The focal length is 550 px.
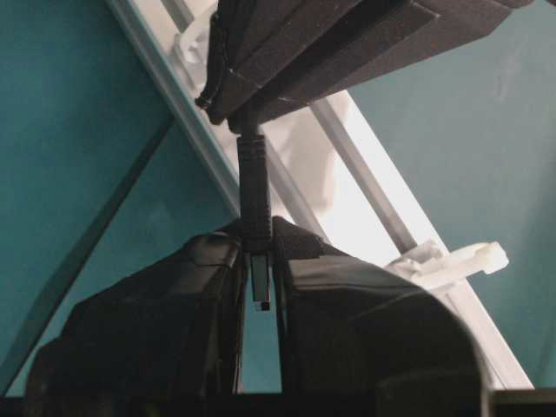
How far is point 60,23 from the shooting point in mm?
226

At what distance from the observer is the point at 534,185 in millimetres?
261

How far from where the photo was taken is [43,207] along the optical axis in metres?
0.204

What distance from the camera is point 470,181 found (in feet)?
0.832

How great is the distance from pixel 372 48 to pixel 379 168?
0.096m

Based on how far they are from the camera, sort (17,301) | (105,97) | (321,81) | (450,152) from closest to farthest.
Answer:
(321,81), (17,301), (105,97), (450,152)

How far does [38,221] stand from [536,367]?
0.213 meters

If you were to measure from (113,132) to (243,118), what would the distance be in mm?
80

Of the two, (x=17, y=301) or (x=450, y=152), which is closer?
(x=17, y=301)

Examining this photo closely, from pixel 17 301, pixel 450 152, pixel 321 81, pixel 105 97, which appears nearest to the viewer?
pixel 321 81

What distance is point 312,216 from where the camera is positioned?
19.1 cm

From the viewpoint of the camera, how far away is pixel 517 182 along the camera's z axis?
259 mm

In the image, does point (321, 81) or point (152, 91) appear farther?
point (152, 91)

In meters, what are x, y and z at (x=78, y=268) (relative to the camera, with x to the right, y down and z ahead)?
(-0.069, 0.024, 0.202)

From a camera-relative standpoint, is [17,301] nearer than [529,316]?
Yes

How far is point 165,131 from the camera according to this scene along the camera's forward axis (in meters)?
0.223

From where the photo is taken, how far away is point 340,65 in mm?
116

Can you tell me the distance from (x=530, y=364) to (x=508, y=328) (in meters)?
0.017

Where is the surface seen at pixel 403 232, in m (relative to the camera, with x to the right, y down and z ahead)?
(0.049, 0.010, 0.200)

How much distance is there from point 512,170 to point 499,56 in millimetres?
60

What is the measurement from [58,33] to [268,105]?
4.64 inches

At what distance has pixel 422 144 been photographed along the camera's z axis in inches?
9.95

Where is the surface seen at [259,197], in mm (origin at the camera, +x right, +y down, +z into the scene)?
(-2, -2, 151)
